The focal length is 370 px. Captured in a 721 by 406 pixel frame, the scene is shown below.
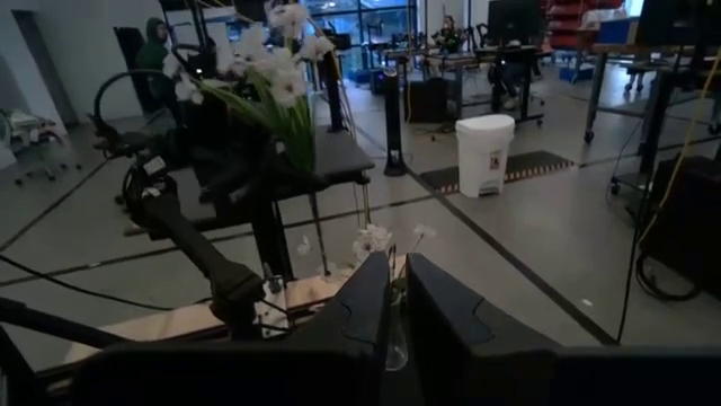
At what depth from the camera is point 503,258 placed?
226.8 centimetres

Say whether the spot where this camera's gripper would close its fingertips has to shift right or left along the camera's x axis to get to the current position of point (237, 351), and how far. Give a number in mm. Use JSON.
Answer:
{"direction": "left", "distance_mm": 22}

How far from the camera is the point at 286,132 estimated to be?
0.458 m

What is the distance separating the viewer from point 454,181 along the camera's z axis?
11.068ft

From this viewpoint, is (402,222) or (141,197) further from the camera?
(402,222)

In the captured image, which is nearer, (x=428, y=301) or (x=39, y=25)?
(x=428, y=301)

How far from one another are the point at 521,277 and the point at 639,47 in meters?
1.898

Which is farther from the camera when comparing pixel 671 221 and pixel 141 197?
pixel 671 221

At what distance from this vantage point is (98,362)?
0.110 feet

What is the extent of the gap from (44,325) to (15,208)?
420.7 cm

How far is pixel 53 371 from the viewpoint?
26.16 inches

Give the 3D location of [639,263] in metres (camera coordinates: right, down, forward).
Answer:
(1.554, 0.331, 2.039)

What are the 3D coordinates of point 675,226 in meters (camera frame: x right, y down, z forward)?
(1.700, 0.118, 1.971)

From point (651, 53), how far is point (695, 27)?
432 mm

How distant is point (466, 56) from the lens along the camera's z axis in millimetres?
4630

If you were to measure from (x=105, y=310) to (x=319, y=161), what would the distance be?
1.786 m

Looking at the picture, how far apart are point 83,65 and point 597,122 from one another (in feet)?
22.454

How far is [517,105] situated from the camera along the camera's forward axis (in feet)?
15.766

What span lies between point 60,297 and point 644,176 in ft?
13.968

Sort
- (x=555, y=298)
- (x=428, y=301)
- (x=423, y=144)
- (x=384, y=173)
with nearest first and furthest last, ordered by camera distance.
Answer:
(x=428, y=301)
(x=555, y=298)
(x=384, y=173)
(x=423, y=144)

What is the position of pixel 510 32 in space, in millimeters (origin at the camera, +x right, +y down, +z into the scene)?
(1704, -1993, 4198)

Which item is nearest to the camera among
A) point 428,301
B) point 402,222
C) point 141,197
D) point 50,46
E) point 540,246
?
point 428,301

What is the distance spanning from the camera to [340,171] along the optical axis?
113.7 centimetres

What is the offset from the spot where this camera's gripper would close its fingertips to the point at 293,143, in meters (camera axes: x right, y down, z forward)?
(-0.100, -0.096, 0.356)

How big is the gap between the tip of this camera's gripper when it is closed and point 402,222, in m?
2.700

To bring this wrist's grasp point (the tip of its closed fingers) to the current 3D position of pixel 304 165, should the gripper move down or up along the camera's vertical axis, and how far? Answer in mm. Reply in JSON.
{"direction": "up", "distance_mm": 70}

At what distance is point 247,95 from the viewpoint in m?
0.447
